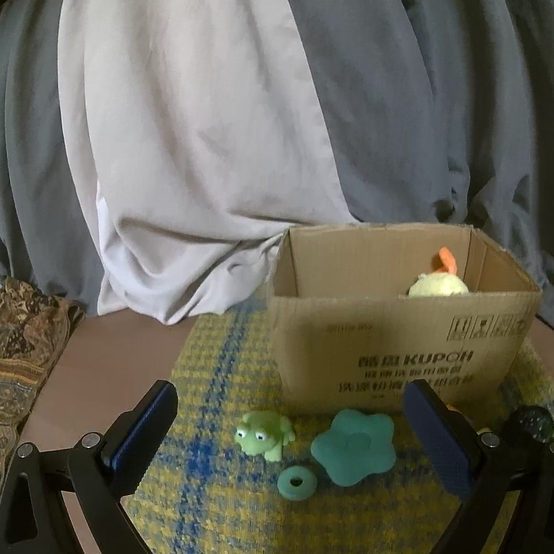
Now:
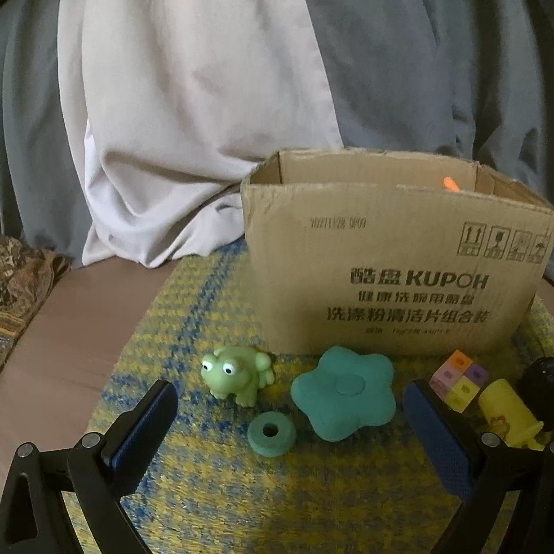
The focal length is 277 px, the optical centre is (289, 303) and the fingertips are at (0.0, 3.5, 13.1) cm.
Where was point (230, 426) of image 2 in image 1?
[261, 477]
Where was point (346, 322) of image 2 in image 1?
[354, 392]
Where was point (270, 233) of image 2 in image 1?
[293, 336]
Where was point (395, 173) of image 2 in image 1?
[395, 245]
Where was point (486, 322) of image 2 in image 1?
[472, 382]
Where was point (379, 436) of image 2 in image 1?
[383, 479]
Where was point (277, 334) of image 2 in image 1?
[296, 400]
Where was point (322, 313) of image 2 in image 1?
[335, 387]
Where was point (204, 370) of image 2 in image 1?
[238, 437]
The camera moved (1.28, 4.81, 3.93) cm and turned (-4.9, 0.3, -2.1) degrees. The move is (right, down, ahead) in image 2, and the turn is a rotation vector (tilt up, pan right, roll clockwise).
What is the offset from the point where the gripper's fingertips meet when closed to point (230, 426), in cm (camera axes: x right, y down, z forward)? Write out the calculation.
Match in image 1: (261, 477)
Lens distortion: large, but it mostly cancels out here
Corrected for the turn = (261, 477) rotated by (4.9, -0.3, 2.1) degrees = (255, 445)
Disparity in x = 255 - 230 = 25 px
Pixels from centre = 255 - 289 = -34 px
Depth = (focal length * move right - pixels from centre * move ahead) / disparity = (277 * 1.28 - (-34) * 3.93) / 25 = (354.56 - (-133.62)) / 25 = 488.18 / 25 = 19.5 cm
Right of the camera: about -4.6 cm
Down from the camera: about 9.5 cm
Offset = (right, down, depth) - fingertips = (-4.6, 9.5, 19.5) - (0.0, 3.5, 13.1) = (-4.6, 6.0, 6.4) cm
Between the fingers? no
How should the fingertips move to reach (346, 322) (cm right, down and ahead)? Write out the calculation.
Match in image 1: (354, 392)
Lens distortion: too large to triangulate
Estimated depth: about 20.4 cm
Right of the camera = (x - centre x) * depth / focal length = (346 - 289) * 20.4 / 277 = 4.2 cm
Down from the camera = (y - centre y) * depth / focal length = (322 - 303) * 20.4 / 277 = 1.4 cm
Offset = (right, down, depth) - fingertips = (4.2, 1.4, 20.4) - (0.0, 3.5, 13.1) = (4.2, -2.1, 7.3) cm
Between the fingers? no
